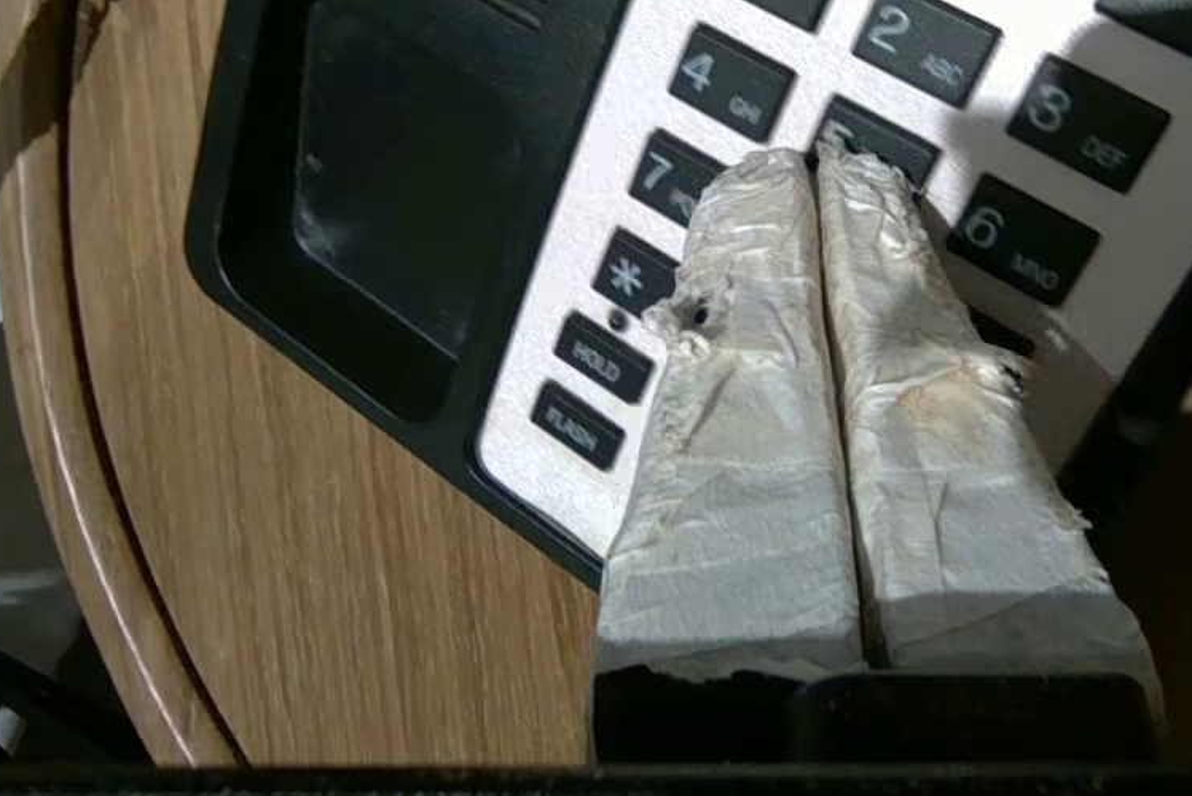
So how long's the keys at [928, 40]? 14mm.
